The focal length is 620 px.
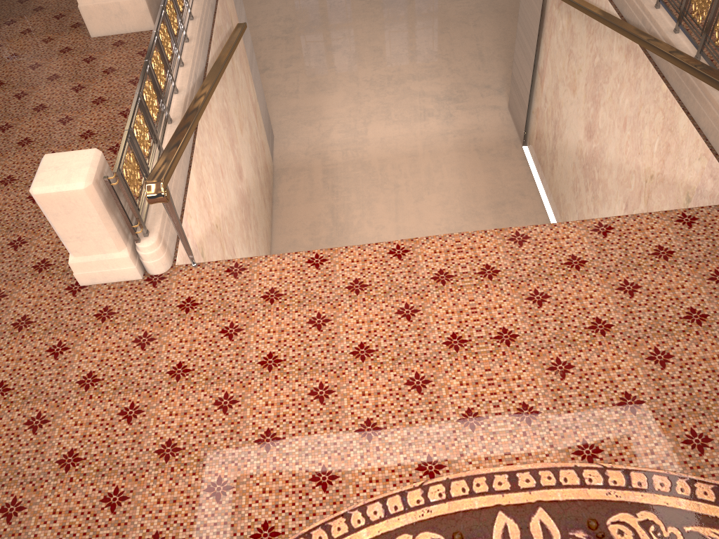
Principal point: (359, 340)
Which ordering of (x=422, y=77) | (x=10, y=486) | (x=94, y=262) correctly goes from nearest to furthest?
(x=10, y=486) < (x=94, y=262) < (x=422, y=77)

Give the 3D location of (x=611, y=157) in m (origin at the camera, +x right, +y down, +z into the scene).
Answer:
(2.62, -1.90, 6.42)

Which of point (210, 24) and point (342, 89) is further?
point (342, 89)

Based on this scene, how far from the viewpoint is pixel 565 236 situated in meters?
4.20

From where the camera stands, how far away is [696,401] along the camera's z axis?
3364 millimetres

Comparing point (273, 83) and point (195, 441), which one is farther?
point (273, 83)

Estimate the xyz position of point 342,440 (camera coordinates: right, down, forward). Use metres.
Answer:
(-0.09, 0.55, 3.42)

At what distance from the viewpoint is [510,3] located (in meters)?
12.4

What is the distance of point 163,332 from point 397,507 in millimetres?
1913

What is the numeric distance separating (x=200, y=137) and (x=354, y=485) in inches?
143

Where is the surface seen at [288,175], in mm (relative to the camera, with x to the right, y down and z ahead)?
(-1102, -2574, 9665)

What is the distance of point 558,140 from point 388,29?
578cm

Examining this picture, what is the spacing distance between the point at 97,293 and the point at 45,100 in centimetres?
281

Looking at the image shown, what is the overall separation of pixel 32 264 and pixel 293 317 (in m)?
2.07

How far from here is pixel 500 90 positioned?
10.6 metres

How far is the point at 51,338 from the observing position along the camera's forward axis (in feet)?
13.3

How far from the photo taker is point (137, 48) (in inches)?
251

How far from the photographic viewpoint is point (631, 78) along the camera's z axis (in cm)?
577

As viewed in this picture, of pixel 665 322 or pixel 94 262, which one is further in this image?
pixel 94 262

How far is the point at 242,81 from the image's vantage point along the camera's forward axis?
25.8ft

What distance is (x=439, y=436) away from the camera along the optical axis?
11.1ft

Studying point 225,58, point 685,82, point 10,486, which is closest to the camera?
point 10,486

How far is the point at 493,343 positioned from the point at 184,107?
3352 millimetres
